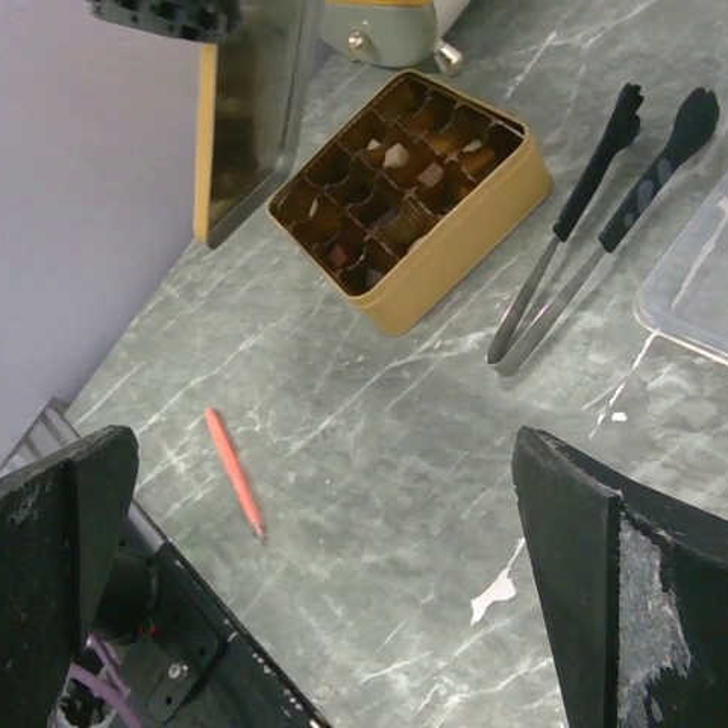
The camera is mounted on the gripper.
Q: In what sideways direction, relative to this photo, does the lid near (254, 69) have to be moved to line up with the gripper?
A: right
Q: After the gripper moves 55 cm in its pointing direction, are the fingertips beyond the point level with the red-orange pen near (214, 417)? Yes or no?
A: yes
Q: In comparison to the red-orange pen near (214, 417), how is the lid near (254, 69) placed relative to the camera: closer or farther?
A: closer
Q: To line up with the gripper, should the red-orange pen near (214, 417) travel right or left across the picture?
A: right
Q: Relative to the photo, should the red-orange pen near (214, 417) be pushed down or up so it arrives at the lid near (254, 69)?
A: up
